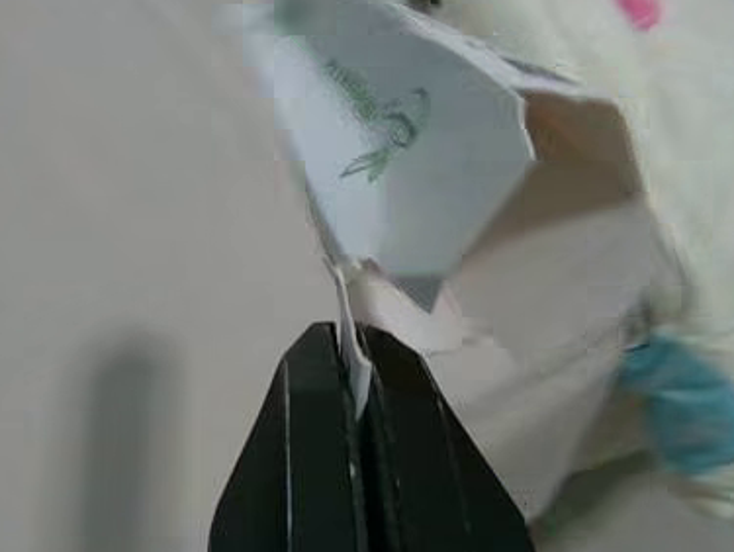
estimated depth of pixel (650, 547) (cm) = 90.8
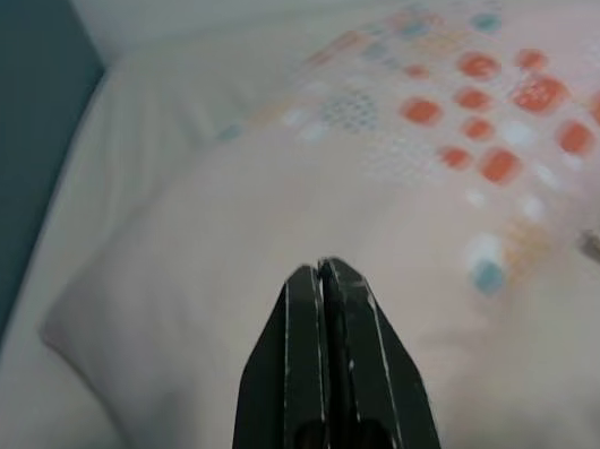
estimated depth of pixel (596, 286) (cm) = 40.3
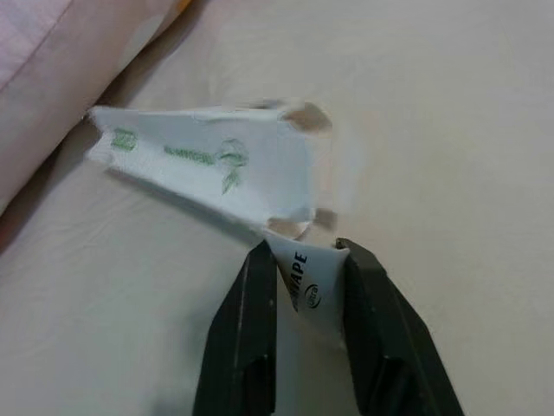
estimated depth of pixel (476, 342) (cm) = 8.8
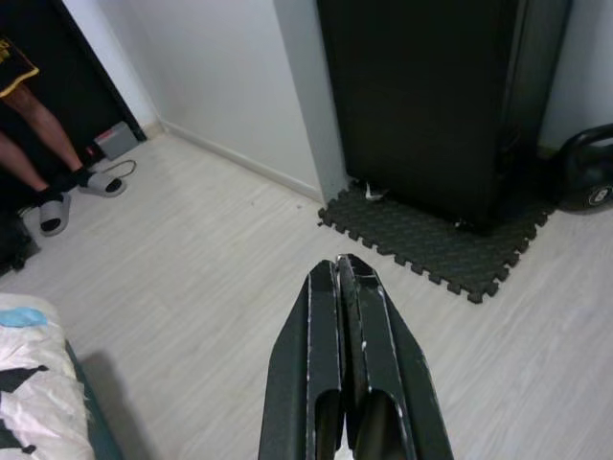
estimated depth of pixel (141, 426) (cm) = 93.9
